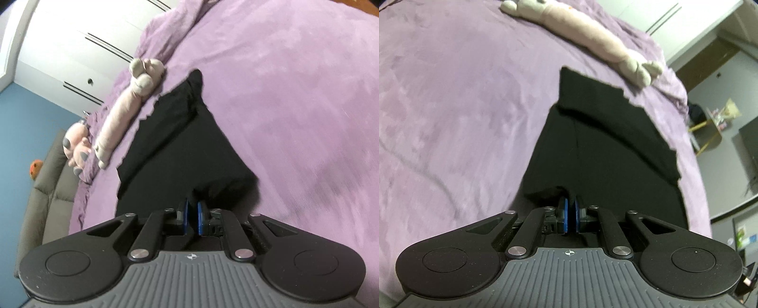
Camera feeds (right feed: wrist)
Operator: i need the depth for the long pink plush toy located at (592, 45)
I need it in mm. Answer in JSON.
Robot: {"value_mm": 569}
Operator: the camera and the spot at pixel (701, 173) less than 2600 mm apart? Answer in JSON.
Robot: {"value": true}
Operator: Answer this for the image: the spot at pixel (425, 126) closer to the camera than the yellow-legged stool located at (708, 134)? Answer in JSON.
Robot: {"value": true}
